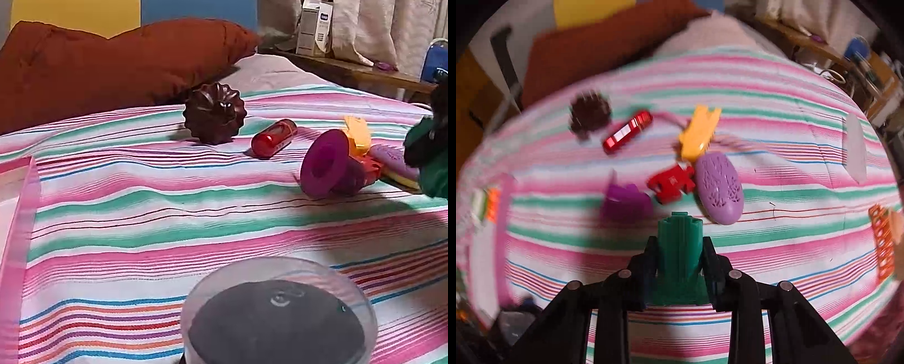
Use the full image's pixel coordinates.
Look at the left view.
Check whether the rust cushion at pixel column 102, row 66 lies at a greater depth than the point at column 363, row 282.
Yes.
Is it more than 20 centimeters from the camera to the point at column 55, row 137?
Yes.
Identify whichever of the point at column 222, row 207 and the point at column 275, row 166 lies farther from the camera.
The point at column 275, row 166.
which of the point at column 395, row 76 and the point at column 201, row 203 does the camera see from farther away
The point at column 395, row 76.
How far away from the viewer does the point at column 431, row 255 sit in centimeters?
18.8 centimeters.
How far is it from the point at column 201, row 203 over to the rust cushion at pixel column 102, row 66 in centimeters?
38.5 centimeters.
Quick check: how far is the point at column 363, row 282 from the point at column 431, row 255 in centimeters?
6.8 centimeters.
